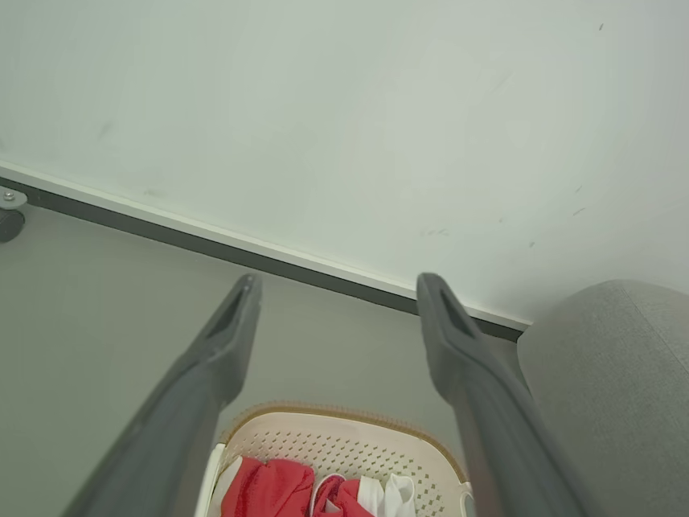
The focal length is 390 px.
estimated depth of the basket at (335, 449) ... 19 inches
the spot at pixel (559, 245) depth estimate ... 29 inches
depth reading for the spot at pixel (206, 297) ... 26 inches
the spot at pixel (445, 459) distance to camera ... 18 inches
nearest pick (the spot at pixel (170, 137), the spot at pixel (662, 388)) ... the spot at pixel (662, 388)
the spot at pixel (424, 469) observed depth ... 19 inches
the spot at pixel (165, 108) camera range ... 22 inches
